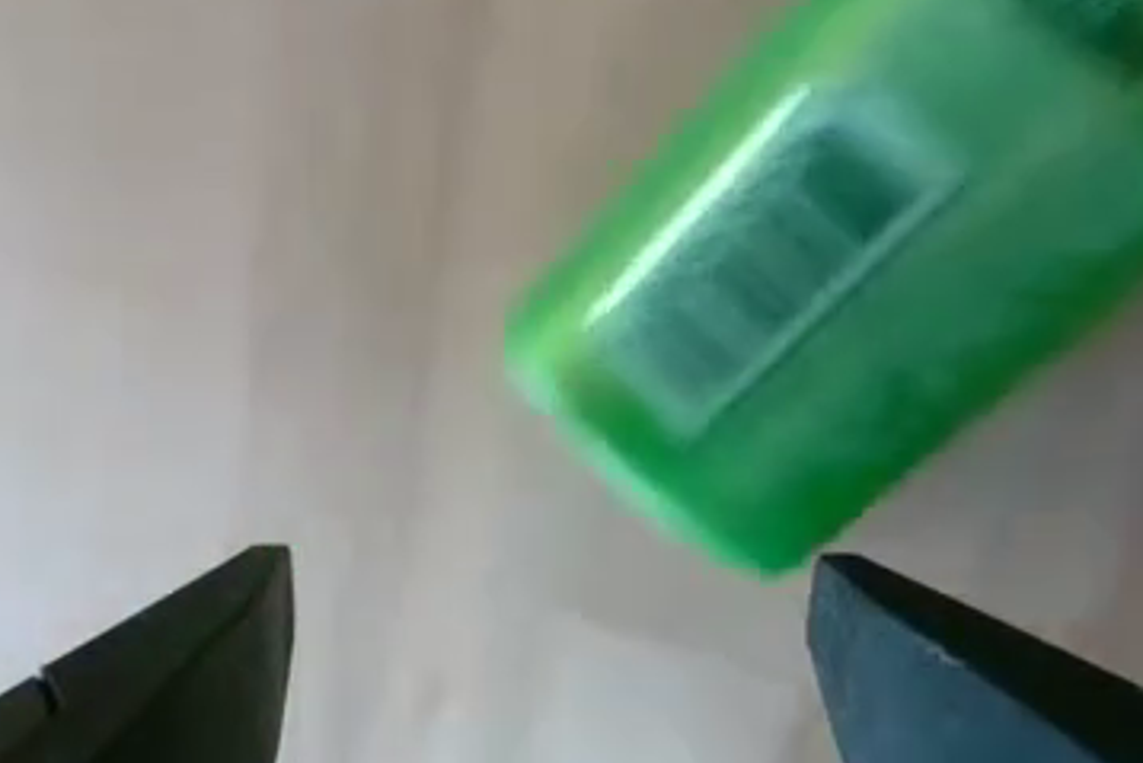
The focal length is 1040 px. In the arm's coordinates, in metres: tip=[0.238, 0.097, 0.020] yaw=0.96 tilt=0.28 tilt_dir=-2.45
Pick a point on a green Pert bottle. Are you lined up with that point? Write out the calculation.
Green Pert bottle: at (1103, 27)
Going straight down, the gripper lands at: (581, 561)
Error right in the picture ≈ 0.040 m
Error up in the picture ≈ 0.056 m
Picture right, in the arm's axes = (cos(yaw), sin(yaw)) = (cos(0.96), sin(0.96)) = (0.574, 0.819)
Picture up, in the arm's axes = (-sin(yaw), cos(yaw)) = (-0.819, 0.574)
Move = error right * picture right + error up * picture up = 0.040 * (0.574, 0.819) + 0.056 * (-0.819, 0.574) = (-0.023, 0.065) m
Goal = tip + move = (0.238, 0.097) + (-0.023, 0.065) = (0.215, 0.162) m
Length of the move = sqrt((-0.023)^2 + 0.065^2) = 0.069 m
Lined up (within 0.02 m)? 0.069 >= 0.02, so no
